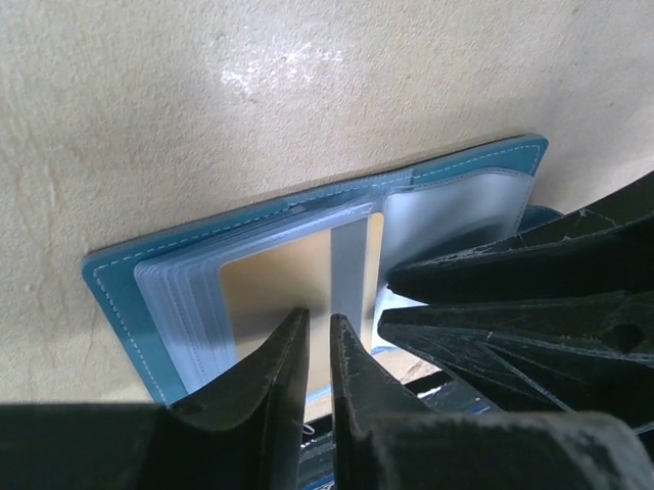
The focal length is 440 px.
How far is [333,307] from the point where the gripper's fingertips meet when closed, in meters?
0.024

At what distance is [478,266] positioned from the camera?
15.6 cm

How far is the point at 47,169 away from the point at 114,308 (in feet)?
0.146

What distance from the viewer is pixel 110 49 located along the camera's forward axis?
0.294 ft

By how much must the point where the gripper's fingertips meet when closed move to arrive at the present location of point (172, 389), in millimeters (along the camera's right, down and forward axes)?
(-53, 27, 12)

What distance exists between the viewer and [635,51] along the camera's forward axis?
0.159 metres

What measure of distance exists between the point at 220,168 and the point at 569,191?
0.543ft

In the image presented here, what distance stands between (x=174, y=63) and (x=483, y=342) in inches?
4.70

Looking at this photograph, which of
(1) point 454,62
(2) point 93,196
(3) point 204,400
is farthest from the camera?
(1) point 454,62

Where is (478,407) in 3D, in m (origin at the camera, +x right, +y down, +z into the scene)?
(0.116, 0.125, 0.330)

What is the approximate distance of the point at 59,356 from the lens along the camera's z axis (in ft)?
0.440

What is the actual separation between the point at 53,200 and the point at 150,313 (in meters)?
0.044

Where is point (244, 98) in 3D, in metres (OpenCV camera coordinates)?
(-0.020, -0.036, 0.108)

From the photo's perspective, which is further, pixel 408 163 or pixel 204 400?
pixel 408 163

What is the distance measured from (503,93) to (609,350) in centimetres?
8.6

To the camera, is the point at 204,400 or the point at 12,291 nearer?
the point at 204,400

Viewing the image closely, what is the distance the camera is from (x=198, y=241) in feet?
0.415

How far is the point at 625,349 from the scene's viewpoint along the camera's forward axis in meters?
0.109

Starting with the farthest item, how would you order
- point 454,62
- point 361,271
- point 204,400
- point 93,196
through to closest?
point 361,271 > point 454,62 > point 93,196 > point 204,400

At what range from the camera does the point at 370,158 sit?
0.450 ft

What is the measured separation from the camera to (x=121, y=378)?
0.498ft

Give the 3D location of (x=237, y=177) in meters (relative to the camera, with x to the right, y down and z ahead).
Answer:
(-0.024, -0.019, 0.121)

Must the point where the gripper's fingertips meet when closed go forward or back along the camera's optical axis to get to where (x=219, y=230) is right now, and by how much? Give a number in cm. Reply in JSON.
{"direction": "back", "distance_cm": 2.1}

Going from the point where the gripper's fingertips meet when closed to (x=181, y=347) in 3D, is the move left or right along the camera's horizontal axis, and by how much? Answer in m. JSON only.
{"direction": "left", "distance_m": 0.045}

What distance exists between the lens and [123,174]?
10.7 centimetres

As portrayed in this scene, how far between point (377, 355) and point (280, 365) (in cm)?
13.5

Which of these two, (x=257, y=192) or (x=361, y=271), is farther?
(x=361, y=271)
